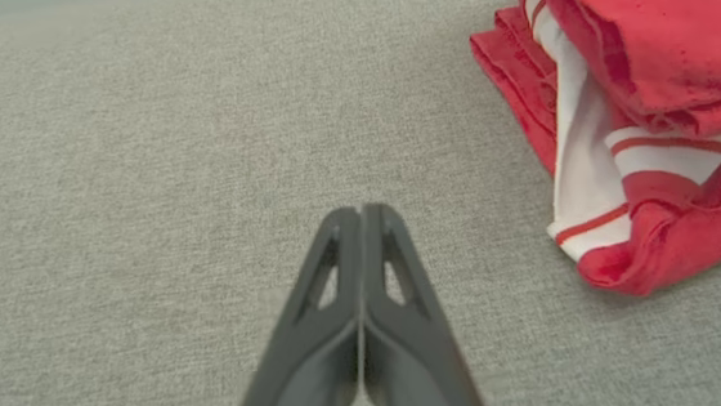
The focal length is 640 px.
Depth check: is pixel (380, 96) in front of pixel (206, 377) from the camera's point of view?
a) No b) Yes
a
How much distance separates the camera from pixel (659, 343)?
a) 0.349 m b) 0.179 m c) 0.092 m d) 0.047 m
b
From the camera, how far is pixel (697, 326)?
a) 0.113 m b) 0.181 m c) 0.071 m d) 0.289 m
b
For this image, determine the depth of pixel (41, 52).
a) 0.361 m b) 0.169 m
a
